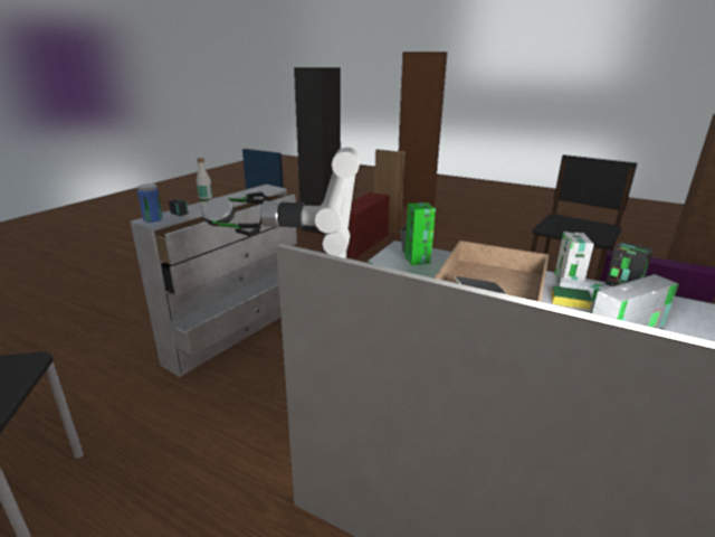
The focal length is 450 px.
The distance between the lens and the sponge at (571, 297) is 1.33 metres.
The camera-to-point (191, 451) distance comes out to 1.75 metres.
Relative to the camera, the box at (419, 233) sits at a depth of 1.56 metres.
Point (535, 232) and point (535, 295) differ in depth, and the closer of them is point (535, 295).
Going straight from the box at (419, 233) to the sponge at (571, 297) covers 0.52 metres.
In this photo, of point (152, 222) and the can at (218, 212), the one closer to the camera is the can at (218, 212).
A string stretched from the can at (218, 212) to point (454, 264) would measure 0.80 metres.
